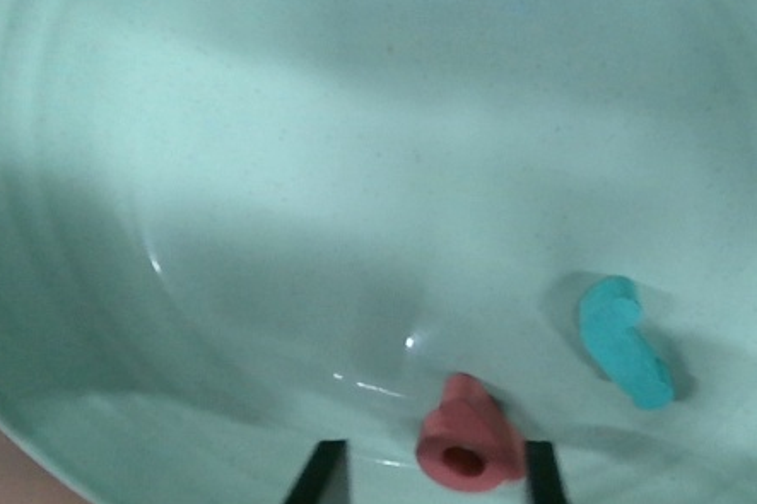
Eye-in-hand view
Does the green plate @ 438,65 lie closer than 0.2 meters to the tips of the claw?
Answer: yes
